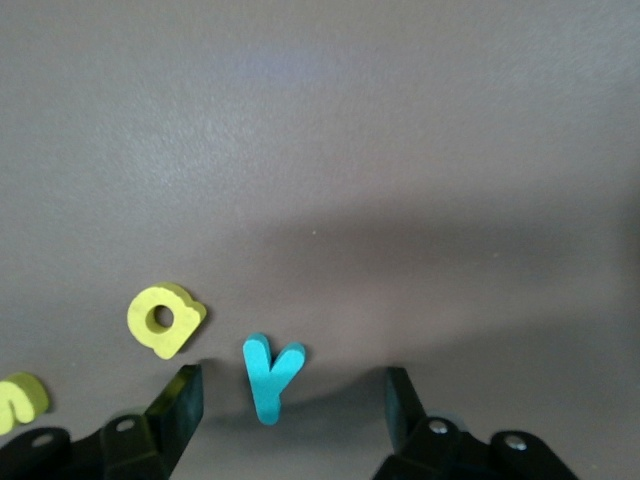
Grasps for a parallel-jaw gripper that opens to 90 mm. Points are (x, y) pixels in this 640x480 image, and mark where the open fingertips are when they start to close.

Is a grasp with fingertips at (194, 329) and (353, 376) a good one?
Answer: No

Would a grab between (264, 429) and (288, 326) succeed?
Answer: Yes

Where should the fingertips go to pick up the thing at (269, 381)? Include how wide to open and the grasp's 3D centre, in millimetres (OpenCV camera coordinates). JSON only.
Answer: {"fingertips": [[246, 284], [286, 460]], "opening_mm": 75, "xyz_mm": [-22, 53, 152]}

